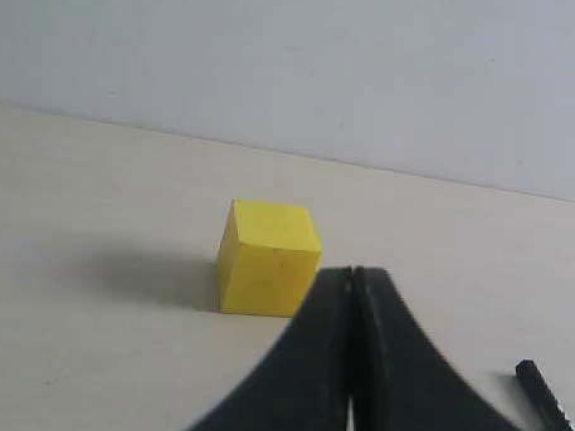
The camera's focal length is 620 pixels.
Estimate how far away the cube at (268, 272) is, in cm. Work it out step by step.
True span ≈ 8.3 cm
Edges: (265, 315), (273, 204)
Span in pixels = sqrt((273 - 265)^2 + (315 - 204)^2) = 111 px
Distance from the camera = focal length * true span / span in pixels = 620 * 8.3 / 111 = 46.4 cm
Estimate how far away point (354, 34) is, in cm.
67.2
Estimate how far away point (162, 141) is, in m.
0.663
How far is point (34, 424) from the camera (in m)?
0.325
